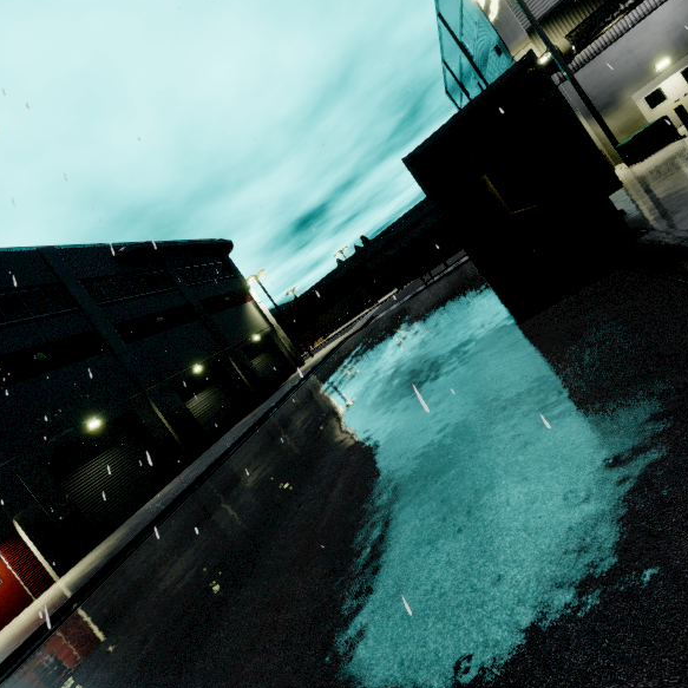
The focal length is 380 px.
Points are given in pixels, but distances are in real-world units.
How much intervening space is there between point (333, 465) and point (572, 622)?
17.2ft

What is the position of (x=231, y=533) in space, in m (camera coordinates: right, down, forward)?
(-2.21, 3.71, 7.45)

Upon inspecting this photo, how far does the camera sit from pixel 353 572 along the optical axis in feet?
13.1

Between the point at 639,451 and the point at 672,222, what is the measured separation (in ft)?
18.0

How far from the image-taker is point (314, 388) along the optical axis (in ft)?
61.3

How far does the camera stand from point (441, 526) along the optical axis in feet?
12.4

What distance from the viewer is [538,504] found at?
128 inches

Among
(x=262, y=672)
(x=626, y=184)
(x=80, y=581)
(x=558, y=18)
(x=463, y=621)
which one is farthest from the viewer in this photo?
(x=558, y=18)

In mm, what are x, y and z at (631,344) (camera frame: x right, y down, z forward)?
(3358, -3, 4501)

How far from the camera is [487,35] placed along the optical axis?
20.6 m

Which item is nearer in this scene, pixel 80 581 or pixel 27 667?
pixel 27 667

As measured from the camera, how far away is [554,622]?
93.1 inches

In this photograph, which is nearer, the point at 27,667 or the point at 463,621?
the point at 463,621

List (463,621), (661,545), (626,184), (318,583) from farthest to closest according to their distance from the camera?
1. (626,184)
2. (318,583)
3. (463,621)
4. (661,545)

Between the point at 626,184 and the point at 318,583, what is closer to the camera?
the point at 318,583

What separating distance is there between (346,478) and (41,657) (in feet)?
26.5

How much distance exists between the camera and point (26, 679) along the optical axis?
24.7 ft

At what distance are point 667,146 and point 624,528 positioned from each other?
17358 millimetres

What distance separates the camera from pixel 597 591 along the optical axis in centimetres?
236

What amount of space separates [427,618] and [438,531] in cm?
88

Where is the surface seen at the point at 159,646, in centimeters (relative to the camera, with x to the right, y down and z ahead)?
(-254, 414, 525)

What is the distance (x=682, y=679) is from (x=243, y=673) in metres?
3.54

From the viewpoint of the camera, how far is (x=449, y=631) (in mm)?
2742
